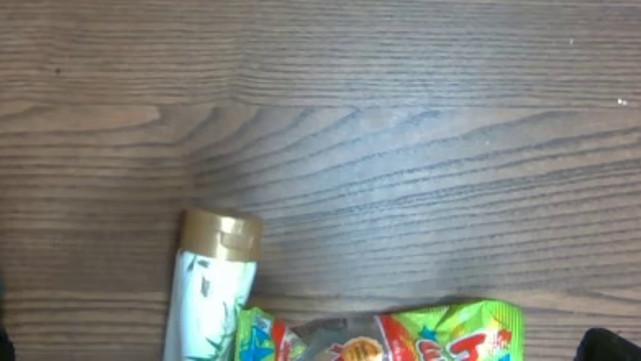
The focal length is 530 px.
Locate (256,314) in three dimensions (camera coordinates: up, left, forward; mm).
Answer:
(-79, 39, 317)

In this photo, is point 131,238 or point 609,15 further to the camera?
point 609,15

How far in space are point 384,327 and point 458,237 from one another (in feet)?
0.261

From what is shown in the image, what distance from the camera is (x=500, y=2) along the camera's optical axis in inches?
14.49

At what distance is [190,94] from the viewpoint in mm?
350

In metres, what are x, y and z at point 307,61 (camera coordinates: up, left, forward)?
(0.080, 0.009, 0.357)

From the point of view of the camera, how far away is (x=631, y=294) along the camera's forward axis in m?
0.366

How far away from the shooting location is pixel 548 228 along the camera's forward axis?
364 millimetres

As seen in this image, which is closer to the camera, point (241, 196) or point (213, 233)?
point (213, 233)

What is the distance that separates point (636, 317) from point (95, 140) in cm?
37.8

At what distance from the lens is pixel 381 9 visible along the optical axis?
0.362m

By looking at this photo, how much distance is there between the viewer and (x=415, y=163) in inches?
14.15

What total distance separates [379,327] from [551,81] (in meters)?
0.202

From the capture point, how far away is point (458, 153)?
36.2 centimetres

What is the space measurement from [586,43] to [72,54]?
1.143ft

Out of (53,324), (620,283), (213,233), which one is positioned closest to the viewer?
(213,233)

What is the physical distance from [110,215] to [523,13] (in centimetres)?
31.0

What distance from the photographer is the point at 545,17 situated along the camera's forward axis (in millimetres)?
370

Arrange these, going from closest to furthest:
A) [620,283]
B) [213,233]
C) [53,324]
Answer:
[213,233] → [53,324] → [620,283]

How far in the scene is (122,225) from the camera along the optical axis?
34.3cm

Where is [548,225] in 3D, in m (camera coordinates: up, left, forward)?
(-0.030, -0.151, 0.364)

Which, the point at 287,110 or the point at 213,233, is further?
the point at 287,110

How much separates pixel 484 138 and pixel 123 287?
10.18 inches
